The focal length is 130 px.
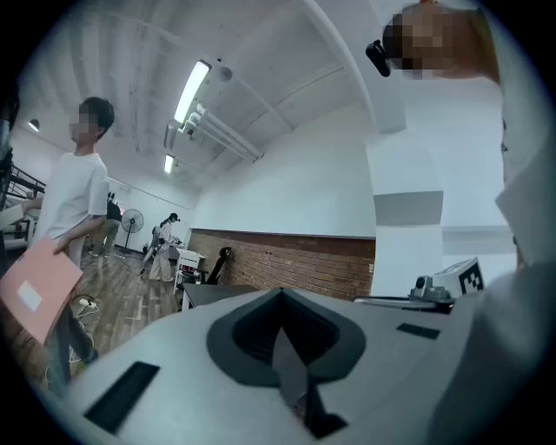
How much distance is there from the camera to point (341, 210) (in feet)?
3.171

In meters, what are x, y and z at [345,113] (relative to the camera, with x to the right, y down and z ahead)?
(0.806, -1.338, 1.223)

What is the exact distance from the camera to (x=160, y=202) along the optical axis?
3.705 meters

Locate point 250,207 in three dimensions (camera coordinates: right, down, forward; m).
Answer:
(-0.413, -0.225, 1.859)

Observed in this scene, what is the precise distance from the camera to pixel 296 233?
3.914 feet

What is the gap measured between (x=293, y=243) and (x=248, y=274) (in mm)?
776

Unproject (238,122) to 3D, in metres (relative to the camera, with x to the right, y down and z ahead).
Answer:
(-0.693, -1.718, 1.858)

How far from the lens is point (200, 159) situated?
2.965m

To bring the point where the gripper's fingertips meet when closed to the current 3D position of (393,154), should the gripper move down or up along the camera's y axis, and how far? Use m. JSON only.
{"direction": "up", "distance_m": 0.480}

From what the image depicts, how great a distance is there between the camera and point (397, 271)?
563 mm

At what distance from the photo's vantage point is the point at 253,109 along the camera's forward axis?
63.77 inches

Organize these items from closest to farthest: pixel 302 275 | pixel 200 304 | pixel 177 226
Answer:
pixel 200 304, pixel 302 275, pixel 177 226

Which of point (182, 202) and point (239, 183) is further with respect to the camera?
point (182, 202)

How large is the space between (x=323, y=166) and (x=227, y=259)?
200.0 centimetres

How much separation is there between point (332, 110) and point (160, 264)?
4224 millimetres

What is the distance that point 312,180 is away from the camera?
125.9 centimetres

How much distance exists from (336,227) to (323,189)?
0.378m

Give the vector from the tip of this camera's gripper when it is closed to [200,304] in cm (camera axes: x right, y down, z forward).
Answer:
(-54.3, 50.2, 61.5)

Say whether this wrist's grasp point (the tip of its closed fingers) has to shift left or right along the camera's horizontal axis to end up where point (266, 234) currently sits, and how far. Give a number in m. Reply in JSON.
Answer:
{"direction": "left", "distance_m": 0.173}

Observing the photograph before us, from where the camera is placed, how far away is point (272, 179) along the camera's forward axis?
1.718 m

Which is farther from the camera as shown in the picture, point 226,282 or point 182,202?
point 182,202

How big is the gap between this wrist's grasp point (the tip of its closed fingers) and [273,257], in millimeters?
1399

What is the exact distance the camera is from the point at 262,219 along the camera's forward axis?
1583 mm

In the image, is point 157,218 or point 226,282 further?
point 157,218

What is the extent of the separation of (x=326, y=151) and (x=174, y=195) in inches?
205.21

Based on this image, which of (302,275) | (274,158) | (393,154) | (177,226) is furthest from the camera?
(177,226)

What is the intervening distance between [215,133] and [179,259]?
7.453 feet
